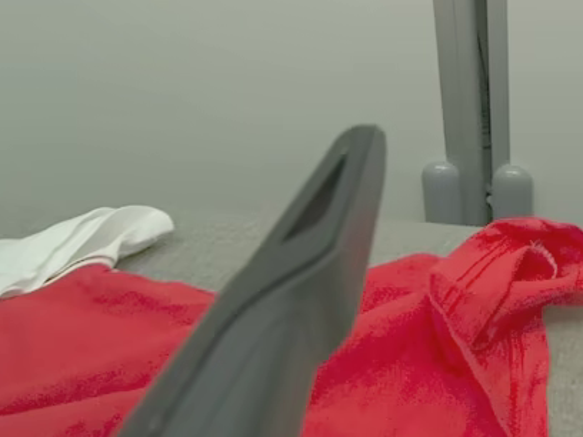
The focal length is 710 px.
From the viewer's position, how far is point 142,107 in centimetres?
77.5

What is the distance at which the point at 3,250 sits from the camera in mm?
412

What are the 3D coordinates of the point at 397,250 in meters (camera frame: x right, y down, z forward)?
(0.056, 0.018, 0.391)

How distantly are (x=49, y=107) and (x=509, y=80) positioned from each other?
19.14 inches

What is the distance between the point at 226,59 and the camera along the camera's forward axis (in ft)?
2.292

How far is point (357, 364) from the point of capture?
28.3 centimetres

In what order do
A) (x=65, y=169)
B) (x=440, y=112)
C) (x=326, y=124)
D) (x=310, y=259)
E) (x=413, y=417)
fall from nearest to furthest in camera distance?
(x=310, y=259)
(x=413, y=417)
(x=440, y=112)
(x=326, y=124)
(x=65, y=169)

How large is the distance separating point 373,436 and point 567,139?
0.417m

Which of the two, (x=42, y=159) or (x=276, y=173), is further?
(x=42, y=159)

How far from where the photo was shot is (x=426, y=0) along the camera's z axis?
58.2 centimetres

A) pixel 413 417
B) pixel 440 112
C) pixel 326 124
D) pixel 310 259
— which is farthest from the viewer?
pixel 326 124

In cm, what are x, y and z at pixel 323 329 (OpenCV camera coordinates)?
(0.4, 1.3, 8.7)

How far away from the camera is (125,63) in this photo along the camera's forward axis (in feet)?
2.471

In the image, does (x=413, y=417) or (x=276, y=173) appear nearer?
(x=413, y=417)

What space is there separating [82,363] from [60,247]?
9.9 centimetres

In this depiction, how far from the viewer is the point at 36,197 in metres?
0.909

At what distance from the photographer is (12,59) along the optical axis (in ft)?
2.663

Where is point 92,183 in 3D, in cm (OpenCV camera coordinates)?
(-20.4, -4.3, 86.2)

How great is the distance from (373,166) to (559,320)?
23.4 centimetres

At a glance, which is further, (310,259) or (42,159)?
(42,159)

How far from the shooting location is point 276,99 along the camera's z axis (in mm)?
701

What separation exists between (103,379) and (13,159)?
640 mm

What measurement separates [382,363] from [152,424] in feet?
0.731
